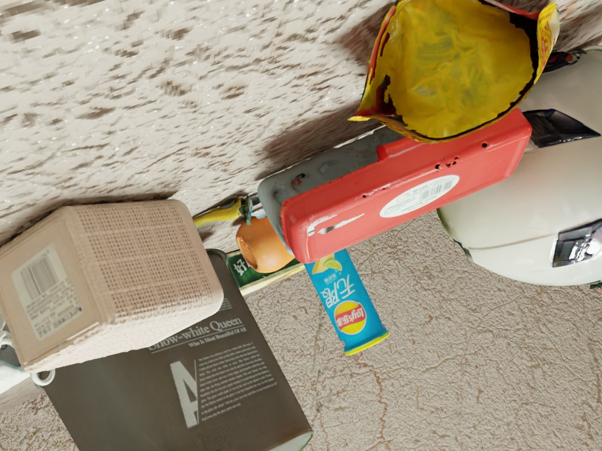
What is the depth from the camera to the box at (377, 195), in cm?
47.7
